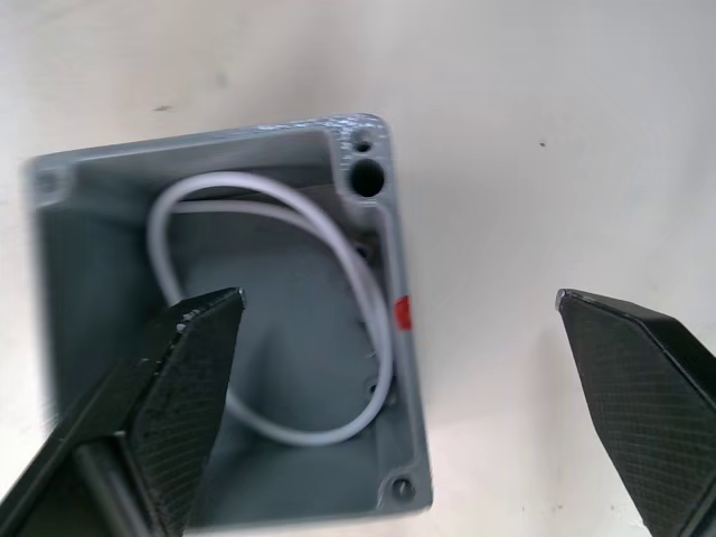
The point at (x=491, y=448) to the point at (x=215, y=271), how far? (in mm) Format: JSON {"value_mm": 86}
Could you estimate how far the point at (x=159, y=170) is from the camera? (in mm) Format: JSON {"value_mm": 88}
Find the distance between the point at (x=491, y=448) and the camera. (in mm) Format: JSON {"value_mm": 115}
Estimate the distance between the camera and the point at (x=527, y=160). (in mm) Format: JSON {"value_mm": 123}
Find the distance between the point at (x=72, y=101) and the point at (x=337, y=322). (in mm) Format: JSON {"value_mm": 99}
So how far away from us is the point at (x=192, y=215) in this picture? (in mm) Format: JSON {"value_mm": 112}
